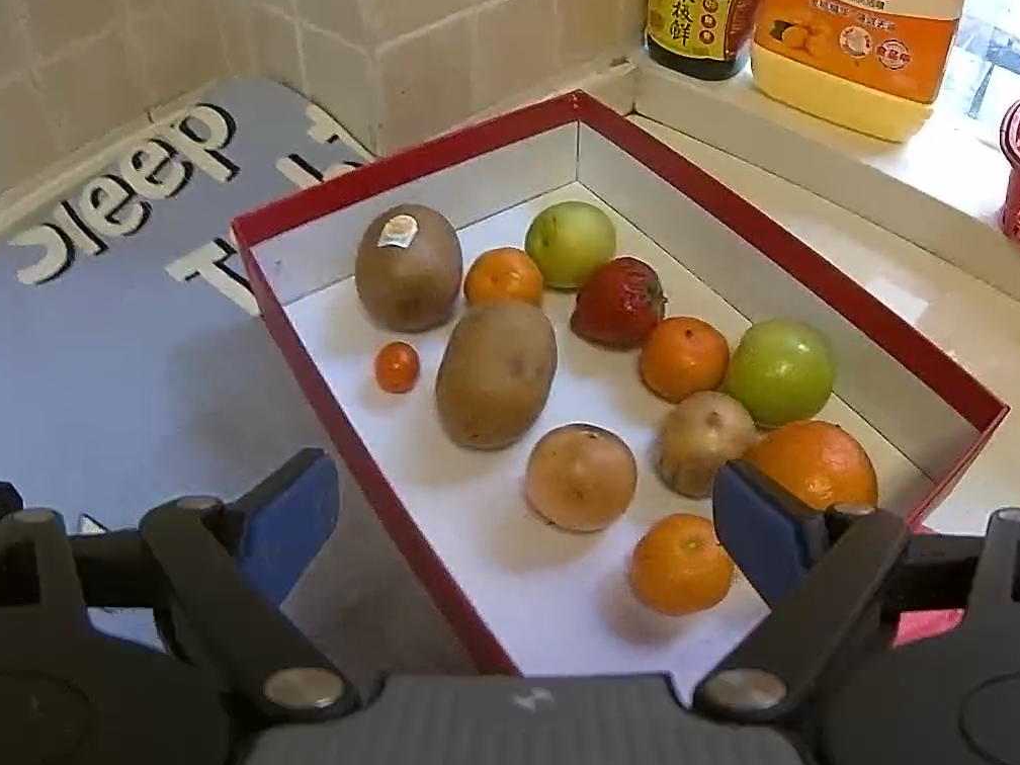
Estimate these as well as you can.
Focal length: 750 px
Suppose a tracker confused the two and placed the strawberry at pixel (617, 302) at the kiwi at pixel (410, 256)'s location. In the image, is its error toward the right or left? left
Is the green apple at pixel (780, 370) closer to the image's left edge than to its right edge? no
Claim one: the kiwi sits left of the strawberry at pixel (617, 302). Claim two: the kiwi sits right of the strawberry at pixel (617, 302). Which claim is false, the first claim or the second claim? the second claim
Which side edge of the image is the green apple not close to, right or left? left
